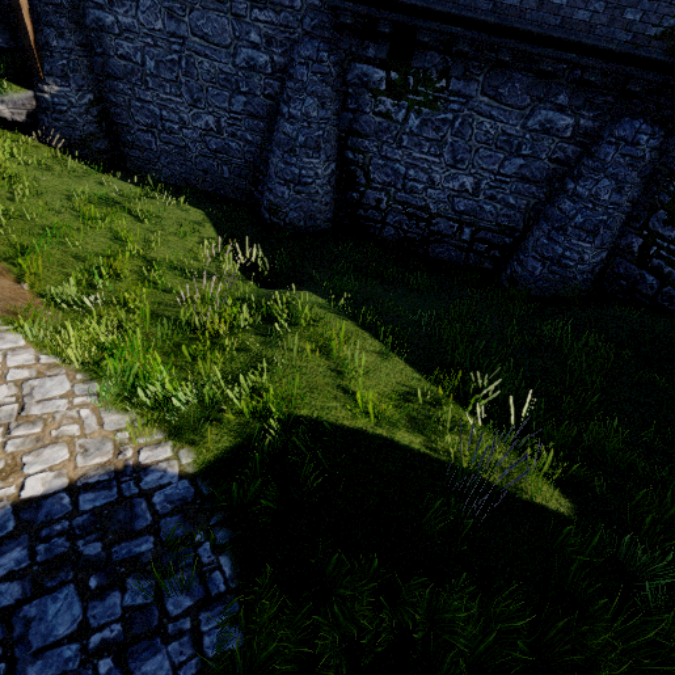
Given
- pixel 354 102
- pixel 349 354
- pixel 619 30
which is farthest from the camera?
pixel 354 102

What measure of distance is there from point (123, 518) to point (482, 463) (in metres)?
4.21

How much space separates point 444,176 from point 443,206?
930mm

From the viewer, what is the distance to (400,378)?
23.3 feet

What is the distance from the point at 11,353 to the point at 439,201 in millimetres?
11102

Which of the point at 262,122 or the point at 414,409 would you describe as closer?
the point at 414,409

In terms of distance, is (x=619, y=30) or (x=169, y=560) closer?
(x=169, y=560)

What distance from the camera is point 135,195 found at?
1292cm

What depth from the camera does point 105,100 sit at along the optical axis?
555 inches

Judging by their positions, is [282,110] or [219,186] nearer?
[282,110]

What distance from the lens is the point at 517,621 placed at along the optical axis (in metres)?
3.95

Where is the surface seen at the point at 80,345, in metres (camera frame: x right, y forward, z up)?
(-3.92, 6.53, -0.11)

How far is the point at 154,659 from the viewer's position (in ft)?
12.2

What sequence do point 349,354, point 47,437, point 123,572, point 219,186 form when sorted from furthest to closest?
point 219,186
point 349,354
point 47,437
point 123,572

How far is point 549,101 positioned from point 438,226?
4.37 m

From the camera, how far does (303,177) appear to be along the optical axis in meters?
12.1

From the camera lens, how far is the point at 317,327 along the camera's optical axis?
784cm

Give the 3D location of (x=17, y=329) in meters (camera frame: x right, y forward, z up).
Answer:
(-4.56, 6.12, 0.13)

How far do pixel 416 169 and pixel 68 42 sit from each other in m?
11.3

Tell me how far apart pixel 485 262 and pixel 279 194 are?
22.6 ft

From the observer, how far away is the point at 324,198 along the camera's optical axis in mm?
12666

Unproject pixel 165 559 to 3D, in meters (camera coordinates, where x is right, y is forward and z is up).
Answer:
(-1.68, 4.27, -2.17)

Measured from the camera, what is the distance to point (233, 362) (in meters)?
6.68
